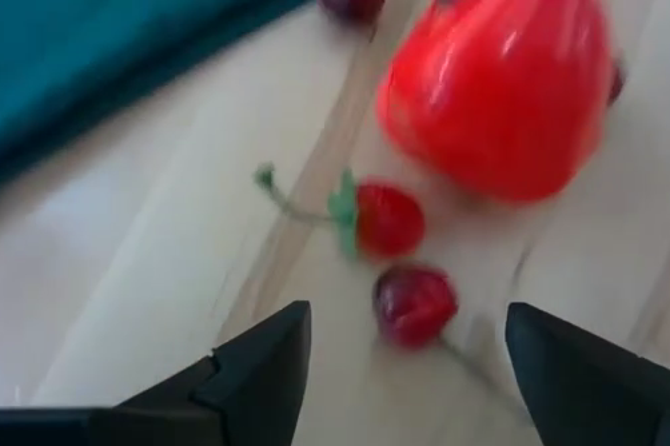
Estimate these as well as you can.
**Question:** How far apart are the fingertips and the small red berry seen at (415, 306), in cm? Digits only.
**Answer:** 0.6

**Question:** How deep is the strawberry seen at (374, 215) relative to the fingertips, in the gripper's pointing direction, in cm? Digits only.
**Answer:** 2.3

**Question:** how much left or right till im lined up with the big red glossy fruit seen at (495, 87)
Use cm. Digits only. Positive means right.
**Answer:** 1.7

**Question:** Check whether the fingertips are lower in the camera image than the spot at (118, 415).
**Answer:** no

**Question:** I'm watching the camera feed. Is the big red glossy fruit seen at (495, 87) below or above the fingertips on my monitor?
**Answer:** above

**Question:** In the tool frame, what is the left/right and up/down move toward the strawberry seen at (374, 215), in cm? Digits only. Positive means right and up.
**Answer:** [-0.9, 2.1]

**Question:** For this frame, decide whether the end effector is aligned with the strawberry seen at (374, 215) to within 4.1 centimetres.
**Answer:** yes

